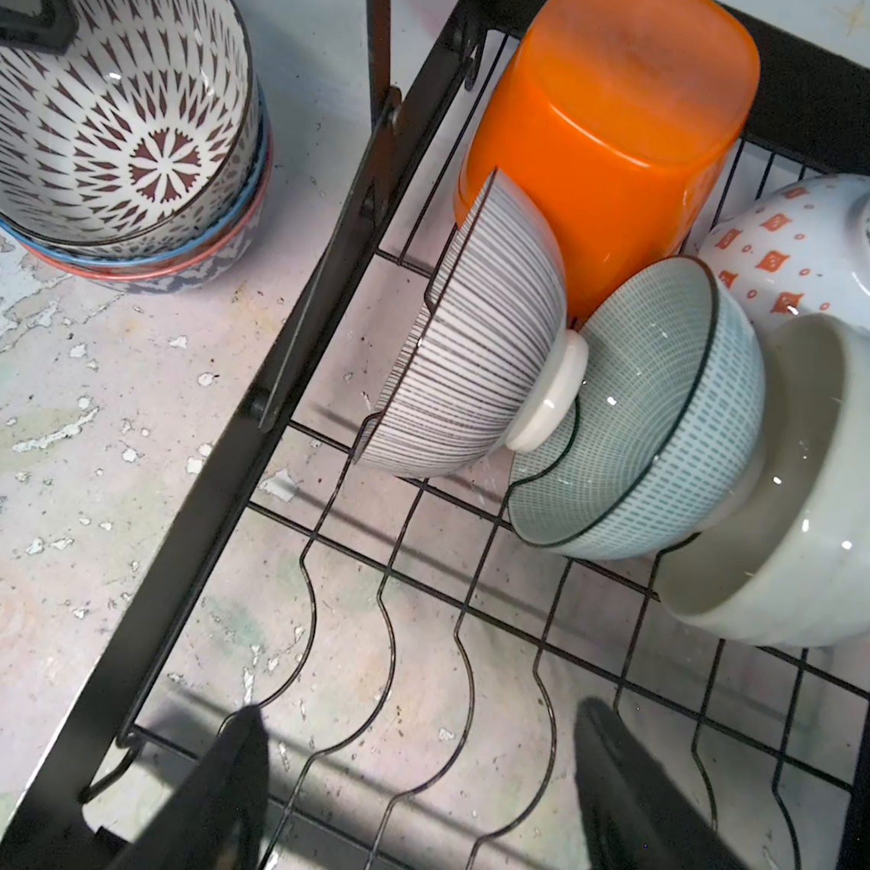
[request] Need the vertical delta between the gripper's pointing axis and the cream bowl seen at (845, 539) in end-effector coordinates. Report lengths in cm.
[reply] 0.1 centimetres up.
[request] Please identify which of the dish rack seen at (439, 634) and the pale green bowl seen at (668, 454) is closest to the gripper fingertips.
[1] the pale green bowl
[2] the dish rack
[reply] [1] the pale green bowl
[request] Suppose you drive the end effector forward by 10 centimetres. Would you still come up short of the cream bowl seen at (845, 539)?
[1] No
[2] Yes
[reply] [1] No
[request] What's the horizontal offset of the cream bowl seen at (845, 539) from the tool tip in this view?
[1] 11.9 centimetres left
[2] 11.9 centimetres right
[reply] [2] 11.9 centimetres right
